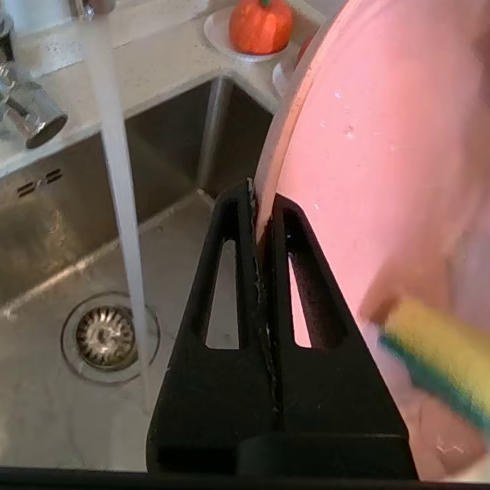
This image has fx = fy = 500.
the small orange pumpkin near (259, 23), width
[inches] Round it. Spell it out. three inches
How far is the drain strainer near (106, 333) from where the picture was taken (inches)? Round it. Spell it out. twenty-five inches
